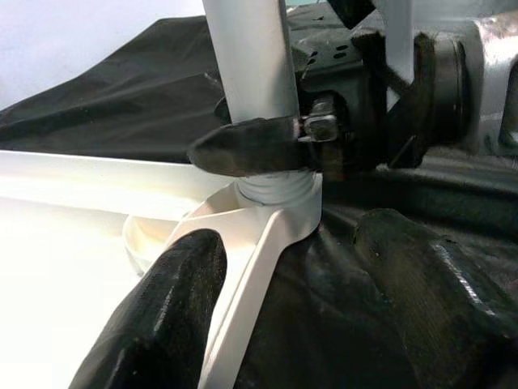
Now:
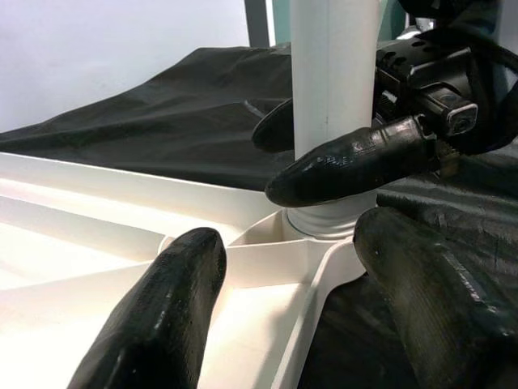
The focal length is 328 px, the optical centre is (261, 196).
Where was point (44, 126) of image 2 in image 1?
[5, 115]
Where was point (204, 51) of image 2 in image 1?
[164, 22]
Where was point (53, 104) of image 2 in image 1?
[11, 91]
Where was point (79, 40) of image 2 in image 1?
[28, 20]
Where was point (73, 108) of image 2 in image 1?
[33, 93]
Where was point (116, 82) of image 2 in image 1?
[75, 62]
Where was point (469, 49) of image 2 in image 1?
moved
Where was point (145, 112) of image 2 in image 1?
[107, 93]
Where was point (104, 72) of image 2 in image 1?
[60, 53]
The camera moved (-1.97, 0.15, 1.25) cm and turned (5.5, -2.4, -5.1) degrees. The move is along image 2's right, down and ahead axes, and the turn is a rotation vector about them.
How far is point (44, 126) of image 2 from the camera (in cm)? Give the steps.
Same point in image 1: (5, 115)
Lens distortion: small
Without the rotation = (5, 115) rotated by (-5.5, 2.4, 5.1) degrees = (38, 129)
Shift in x = 38 - 44 = -6 px, too small to triangulate
Depth ≈ 48.9 cm
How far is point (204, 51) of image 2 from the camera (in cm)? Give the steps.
Same point in image 1: (164, 22)
Lens distortion: small
Without the rotation = (164, 22) rotated by (-5.5, 2.4, 5.1) degrees = (196, 55)
Shift in x = 196 - 204 = -8 px, too small to triangulate
Depth ≈ 60.8 cm
